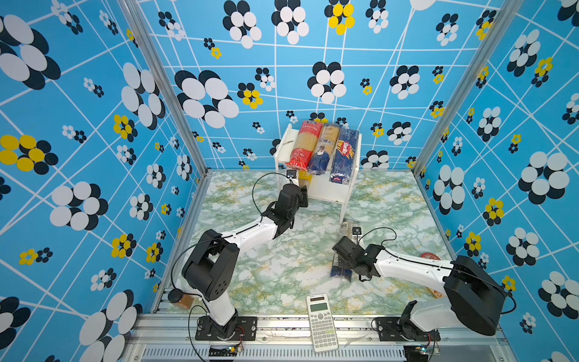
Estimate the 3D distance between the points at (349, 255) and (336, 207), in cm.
41.1
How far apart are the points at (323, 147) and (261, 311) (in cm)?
62.4
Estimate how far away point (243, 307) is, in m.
0.800
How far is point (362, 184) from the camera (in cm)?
117.1
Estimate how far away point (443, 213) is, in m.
1.042
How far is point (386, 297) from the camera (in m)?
0.818
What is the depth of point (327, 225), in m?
1.010
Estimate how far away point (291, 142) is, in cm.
86.3
